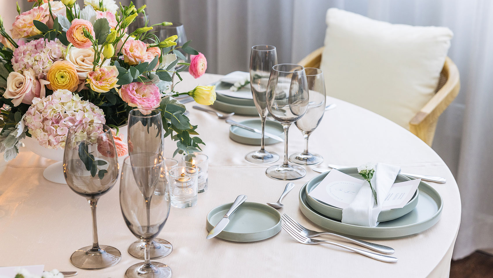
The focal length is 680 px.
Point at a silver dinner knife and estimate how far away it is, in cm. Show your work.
Position in the image: (407, 174)
Edges: (313, 168), (446, 180)
Span in the image = √((446 - 313)² + (180 - 168)²) = 134 px
Actual span ≈ 24.9 cm
Depth = focal length × actual span / span in the image = 680 × 24.9 / 134 = 126.4 cm
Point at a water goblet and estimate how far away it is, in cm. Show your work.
Position in the image: (92, 184)
Edges: (88, 123), (95, 268)
Span in the image = √((95 - 88)² + (268 - 123)²) = 145 px
Actual span ≈ 21.6 cm
Depth = focal length × actual span / span in the image = 680 × 21.6 / 145 = 101.3 cm
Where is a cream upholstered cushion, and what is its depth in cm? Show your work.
Position in the image: (383, 63)
Edges: (324, 49), (438, 77)
Span in the image = √((438 - 324)² + (77 - 49)²) = 117 px
Actual span ≈ 36.2 cm
Depth = focal length × actual span / span in the image = 680 × 36.2 / 117 = 210.4 cm
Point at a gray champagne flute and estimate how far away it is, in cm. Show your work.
Position in the image: (259, 95)
Edges: (262, 45), (262, 163)
Span in the image = 163 - 45 = 118 px
Actual span ≈ 23.9 cm
Depth = focal length × actual span / span in the image = 680 × 23.9 / 118 = 137.7 cm
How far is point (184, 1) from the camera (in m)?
2.896
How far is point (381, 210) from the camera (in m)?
1.099
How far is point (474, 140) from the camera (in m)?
2.183
